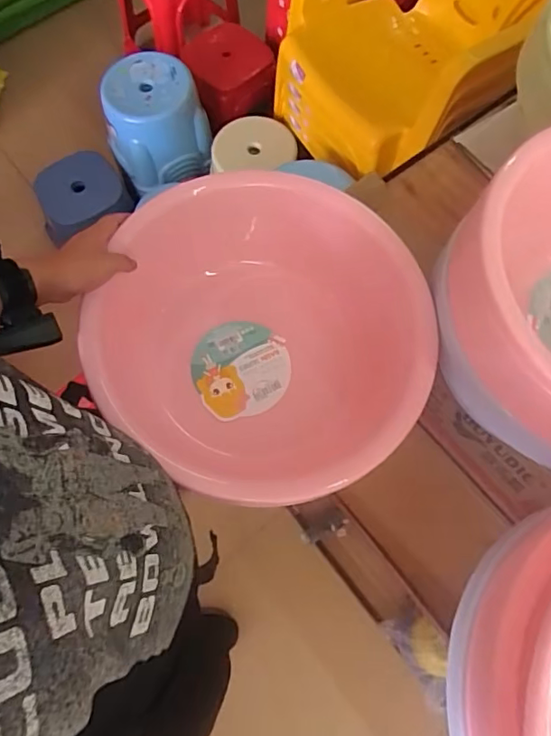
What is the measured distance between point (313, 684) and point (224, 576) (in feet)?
0.94

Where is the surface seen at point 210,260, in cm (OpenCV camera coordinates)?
(-9.4, -15.2, 73.5)

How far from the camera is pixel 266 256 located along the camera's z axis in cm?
73.6

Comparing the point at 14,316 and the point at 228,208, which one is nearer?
the point at 14,316

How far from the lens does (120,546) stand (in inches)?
14.18

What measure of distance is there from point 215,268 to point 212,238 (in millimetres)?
43

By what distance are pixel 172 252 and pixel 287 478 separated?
1.163 feet

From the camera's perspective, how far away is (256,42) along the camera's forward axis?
154.0 centimetres

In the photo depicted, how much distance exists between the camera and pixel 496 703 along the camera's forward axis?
49.5 centimetres

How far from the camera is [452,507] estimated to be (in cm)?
74.1

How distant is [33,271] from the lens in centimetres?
55.6

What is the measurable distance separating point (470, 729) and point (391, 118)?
4.240ft

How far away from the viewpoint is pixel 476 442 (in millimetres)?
756

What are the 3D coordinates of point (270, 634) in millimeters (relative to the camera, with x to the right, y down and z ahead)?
(-15, 595, 1236)

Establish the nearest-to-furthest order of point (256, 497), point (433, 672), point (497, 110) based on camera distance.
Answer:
point (256, 497)
point (497, 110)
point (433, 672)

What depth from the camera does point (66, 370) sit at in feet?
1.91

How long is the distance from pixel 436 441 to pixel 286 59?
0.93m

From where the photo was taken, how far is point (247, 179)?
680 mm

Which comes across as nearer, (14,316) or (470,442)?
(14,316)

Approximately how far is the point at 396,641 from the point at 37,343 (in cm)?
102.3

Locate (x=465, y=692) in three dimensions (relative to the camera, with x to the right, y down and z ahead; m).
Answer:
(0.171, 0.292, 0.511)

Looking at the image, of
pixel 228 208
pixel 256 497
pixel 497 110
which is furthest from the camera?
pixel 497 110

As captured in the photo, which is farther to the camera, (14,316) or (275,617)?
(275,617)
